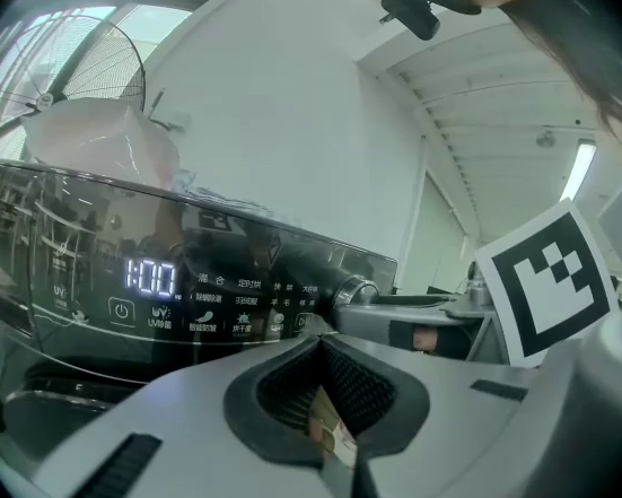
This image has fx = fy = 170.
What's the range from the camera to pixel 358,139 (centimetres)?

108.3 centimetres

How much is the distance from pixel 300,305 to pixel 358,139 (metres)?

1.306 metres

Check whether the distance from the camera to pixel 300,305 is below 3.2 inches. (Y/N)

N

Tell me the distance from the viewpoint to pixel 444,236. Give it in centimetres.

276.1 centimetres

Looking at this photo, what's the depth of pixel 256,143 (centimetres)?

76.0 centimetres

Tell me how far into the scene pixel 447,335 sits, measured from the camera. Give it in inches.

3.0 inches

